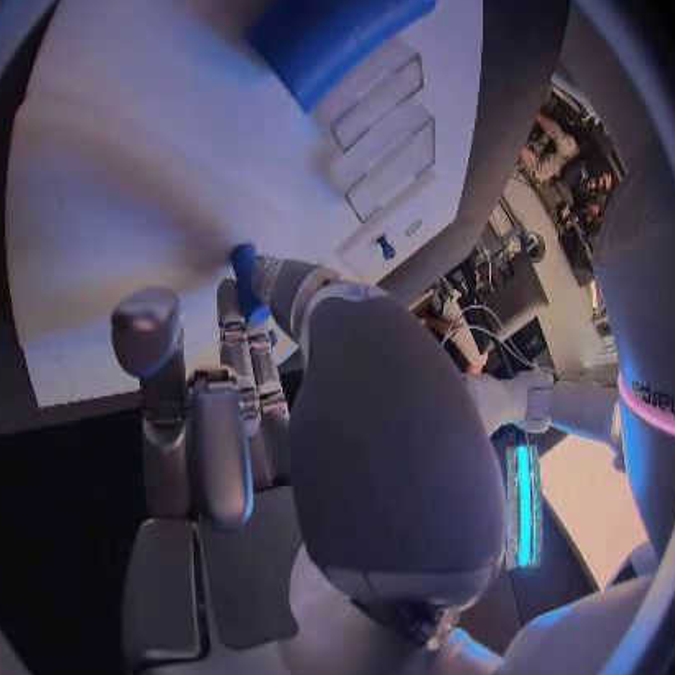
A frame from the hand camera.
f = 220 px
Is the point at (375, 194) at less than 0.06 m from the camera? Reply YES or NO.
NO.

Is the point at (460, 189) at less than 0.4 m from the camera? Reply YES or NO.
YES.

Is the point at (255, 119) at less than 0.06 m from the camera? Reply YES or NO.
NO.

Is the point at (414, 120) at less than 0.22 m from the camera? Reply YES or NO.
YES.

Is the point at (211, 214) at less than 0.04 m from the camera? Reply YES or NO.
NO.

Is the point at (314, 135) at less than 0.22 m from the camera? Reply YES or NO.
YES.

